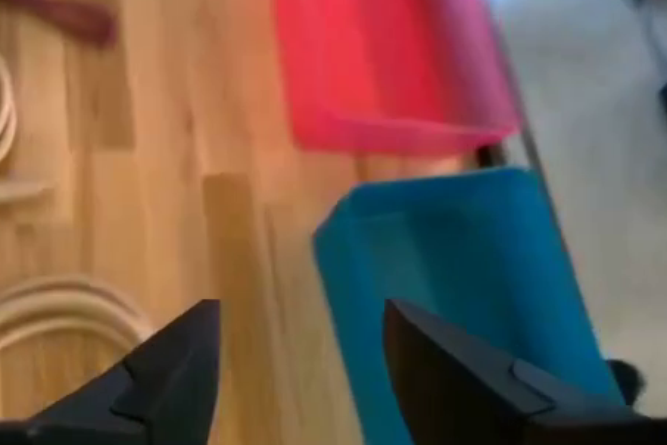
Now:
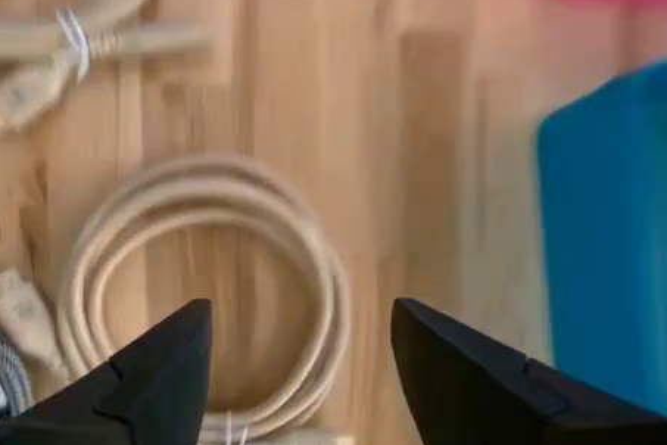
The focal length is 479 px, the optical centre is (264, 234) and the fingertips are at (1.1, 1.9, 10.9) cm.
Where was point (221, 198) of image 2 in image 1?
[70, 308]
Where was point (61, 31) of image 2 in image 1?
out of view
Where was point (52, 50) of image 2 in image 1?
out of view
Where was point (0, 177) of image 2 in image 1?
out of view
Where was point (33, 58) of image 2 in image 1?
out of view
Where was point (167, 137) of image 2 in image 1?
[19, 265]
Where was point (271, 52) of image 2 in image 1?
[104, 195]
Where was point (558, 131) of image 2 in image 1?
[321, 240]
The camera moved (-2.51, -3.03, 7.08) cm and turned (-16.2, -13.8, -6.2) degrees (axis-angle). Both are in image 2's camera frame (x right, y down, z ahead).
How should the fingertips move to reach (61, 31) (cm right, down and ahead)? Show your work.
In image 1: out of view, so can't triangulate
Estimated depth ≈ 20.0 cm
Right of the camera ≈ -8.6 cm
Down from the camera ≈ -8.6 cm
From the fingertips = (right, down, depth) - fingertips = (-8.6, -8.6, 20.0) - (1.1, 1.9, 10.9) = (-9.7, -10.5, 9.1) cm
Is that point where the fingertips would close? no
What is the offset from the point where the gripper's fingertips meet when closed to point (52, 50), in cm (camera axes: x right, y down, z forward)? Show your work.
In image 1: out of view, so can't triangulate
Estimated depth ≈ 20.2 cm
Right of the camera ≈ -9.1 cm
Down from the camera ≈ -7.8 cm
From the fingertips = (right, down, depth) - fingertips = (-9.1, -7.8, 20.2) - (1.1, 1.9, 10.9) = (-10.2, -9.7, 9.3) cm
Is that point where the fingertips would close? no
